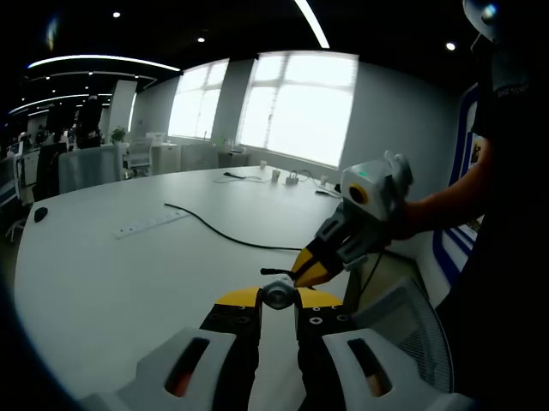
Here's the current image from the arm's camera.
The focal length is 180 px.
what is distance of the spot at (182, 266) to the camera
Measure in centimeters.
about 37.3 centimeters
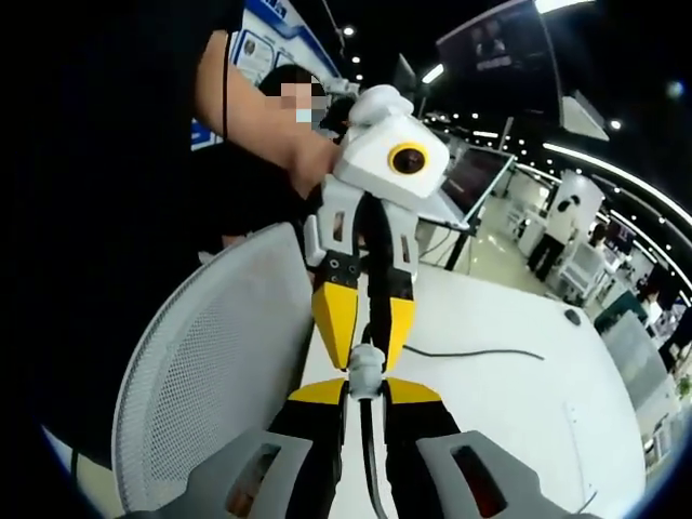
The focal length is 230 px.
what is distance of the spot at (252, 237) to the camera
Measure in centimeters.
about 28.6 centimeters
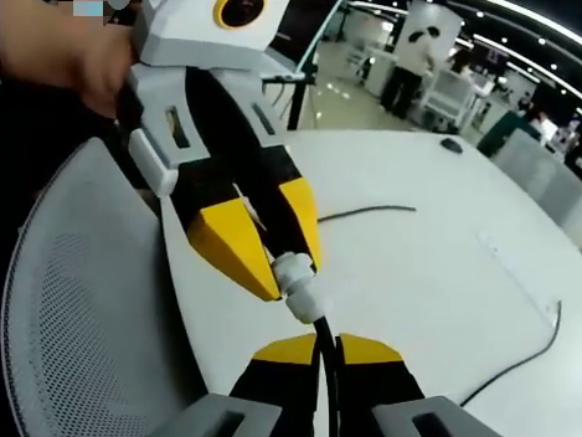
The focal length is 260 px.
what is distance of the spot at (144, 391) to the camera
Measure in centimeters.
about 18.3 centimeters
